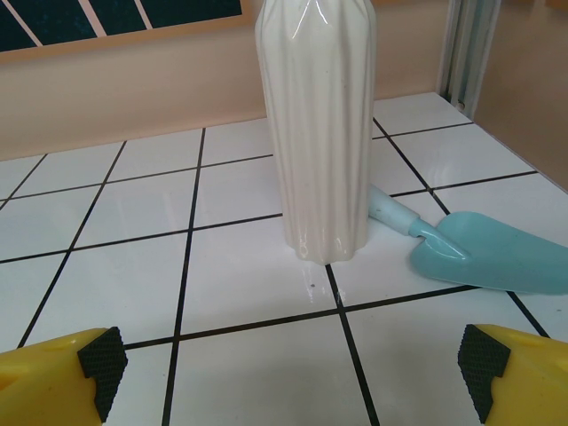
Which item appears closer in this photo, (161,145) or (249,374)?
(249,374)

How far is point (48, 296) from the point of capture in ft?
0.815

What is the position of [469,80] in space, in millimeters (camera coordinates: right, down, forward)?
(235, -173, 441)

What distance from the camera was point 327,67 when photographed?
156mm

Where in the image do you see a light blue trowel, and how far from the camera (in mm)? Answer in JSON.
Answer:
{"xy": [497, 253], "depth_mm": 216}

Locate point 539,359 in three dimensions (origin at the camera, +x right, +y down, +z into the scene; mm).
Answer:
(51, 28, 69)

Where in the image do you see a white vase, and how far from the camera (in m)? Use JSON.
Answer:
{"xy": [324, 124], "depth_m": 0.173}

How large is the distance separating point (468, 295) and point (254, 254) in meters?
0.141

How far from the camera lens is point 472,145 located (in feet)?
1.101

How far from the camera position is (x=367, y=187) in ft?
0.714

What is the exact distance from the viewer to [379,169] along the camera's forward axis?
323 mm

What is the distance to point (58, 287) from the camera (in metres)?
0.252

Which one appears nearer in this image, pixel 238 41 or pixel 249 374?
pixel 249 374

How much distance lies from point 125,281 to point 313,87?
18.7 cm

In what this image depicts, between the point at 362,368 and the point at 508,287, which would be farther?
the point at 508,287

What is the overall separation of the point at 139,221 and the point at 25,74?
0.272m

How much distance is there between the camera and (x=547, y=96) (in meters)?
0.336

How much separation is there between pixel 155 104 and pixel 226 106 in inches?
3.54

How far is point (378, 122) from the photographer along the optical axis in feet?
1.298
